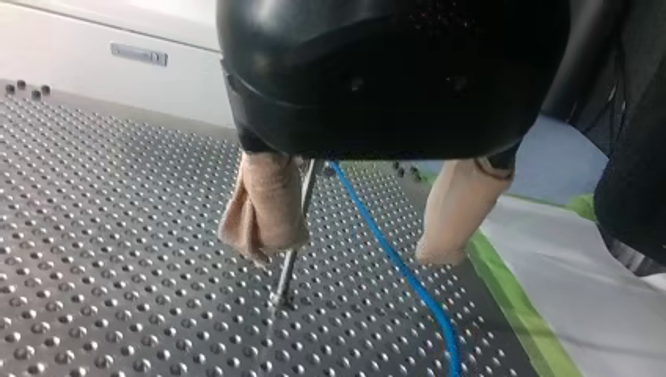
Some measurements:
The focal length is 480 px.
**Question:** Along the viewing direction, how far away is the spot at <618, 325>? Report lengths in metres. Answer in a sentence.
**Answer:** The spot at <618, 325> has a depth from the camera of 0.467 m.

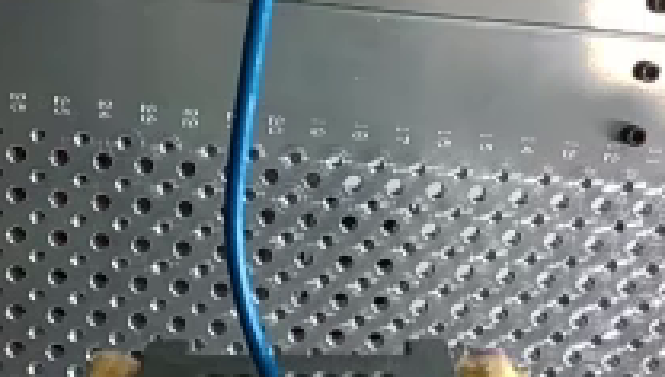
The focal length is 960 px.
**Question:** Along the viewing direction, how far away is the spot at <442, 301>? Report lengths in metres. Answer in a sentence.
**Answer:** The spot at <442, 301> has a depth from the camera of 0.445 m.

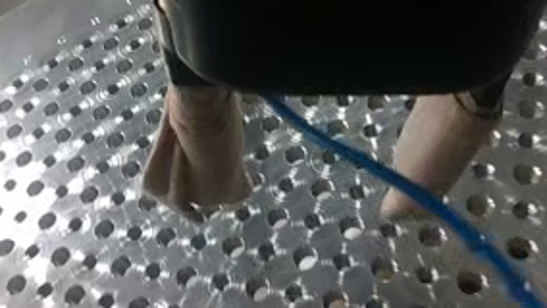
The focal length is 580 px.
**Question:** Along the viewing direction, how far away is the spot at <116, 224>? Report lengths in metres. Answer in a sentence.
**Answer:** The spot at <116, 224> has a depth from the camera of 0.239 m.

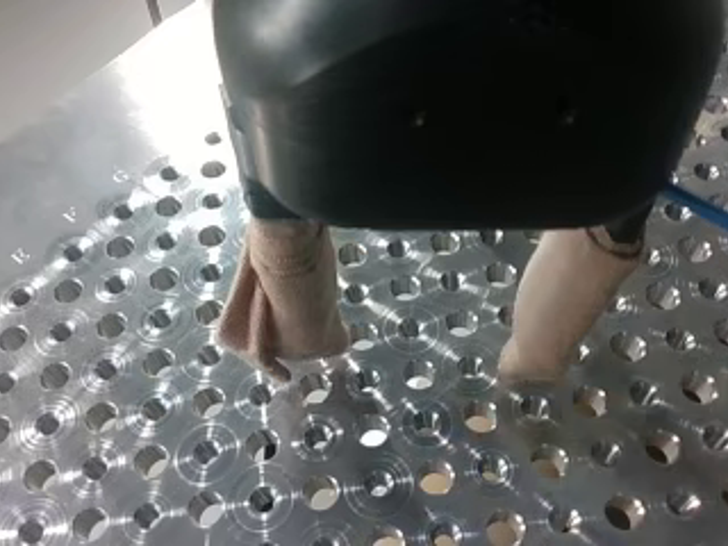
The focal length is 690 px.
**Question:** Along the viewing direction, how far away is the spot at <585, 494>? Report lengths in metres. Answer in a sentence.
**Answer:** The spot at <585, 494> has a depth from the camera of 0.163 m.

